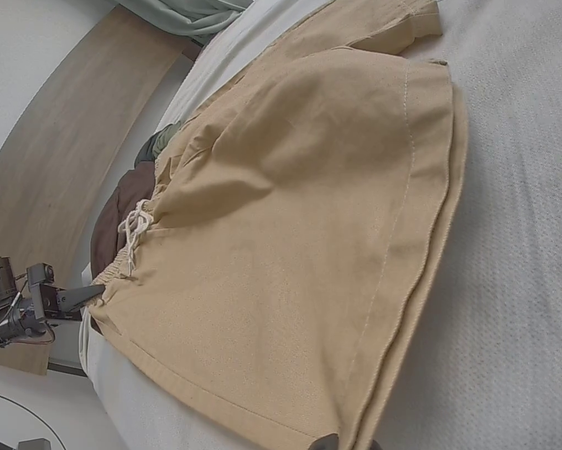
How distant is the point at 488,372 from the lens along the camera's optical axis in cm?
7.2

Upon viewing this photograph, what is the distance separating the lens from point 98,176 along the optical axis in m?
0.99

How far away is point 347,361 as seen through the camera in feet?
0.34

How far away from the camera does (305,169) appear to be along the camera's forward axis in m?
0.17

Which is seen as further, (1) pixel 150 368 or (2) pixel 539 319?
(1) pixel 150 368

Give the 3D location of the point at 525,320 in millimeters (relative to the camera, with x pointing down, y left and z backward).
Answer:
(29, -82, -71)

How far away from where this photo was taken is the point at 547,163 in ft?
0.28

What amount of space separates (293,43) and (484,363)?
339 millimetres

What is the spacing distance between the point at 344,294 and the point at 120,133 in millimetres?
1203

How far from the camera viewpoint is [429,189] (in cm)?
9.9

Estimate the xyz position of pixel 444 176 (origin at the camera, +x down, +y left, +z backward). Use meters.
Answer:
(-0.020, -0.058, -0.094)

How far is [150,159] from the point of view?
0.62 meters

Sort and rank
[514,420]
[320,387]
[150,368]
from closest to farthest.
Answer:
[514,420], [320,387], [150,368]

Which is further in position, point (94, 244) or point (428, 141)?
point (94, 244)

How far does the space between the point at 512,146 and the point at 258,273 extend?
0.15 m

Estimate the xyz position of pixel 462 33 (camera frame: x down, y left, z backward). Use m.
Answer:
(-0.136, -0.111, -0.155)

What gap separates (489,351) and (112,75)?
1.41 meters

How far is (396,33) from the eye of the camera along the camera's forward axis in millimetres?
184

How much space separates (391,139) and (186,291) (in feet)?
0.63

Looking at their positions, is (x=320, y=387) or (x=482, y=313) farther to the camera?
(x=320, y=387)

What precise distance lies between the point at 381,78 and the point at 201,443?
25.4 centimetres

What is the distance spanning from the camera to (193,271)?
9.51 inches

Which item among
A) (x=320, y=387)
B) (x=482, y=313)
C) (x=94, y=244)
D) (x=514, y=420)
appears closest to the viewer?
(x=514, y=420)
